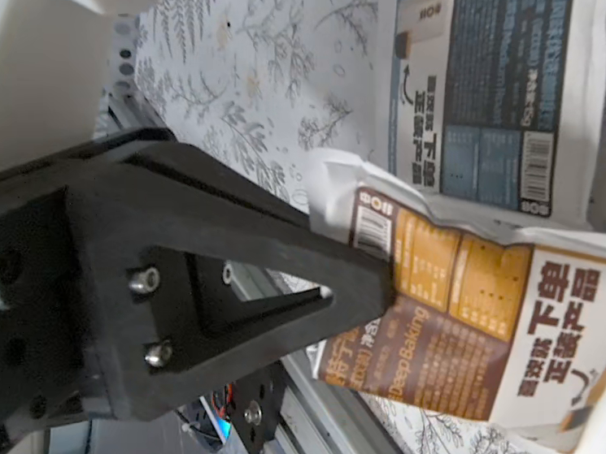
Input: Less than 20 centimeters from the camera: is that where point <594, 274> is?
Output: yes
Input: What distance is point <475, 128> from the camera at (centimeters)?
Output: 19.5
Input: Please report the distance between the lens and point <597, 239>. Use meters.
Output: 0.134
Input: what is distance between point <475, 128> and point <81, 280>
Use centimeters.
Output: 12.9
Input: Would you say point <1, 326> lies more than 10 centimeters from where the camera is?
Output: yes
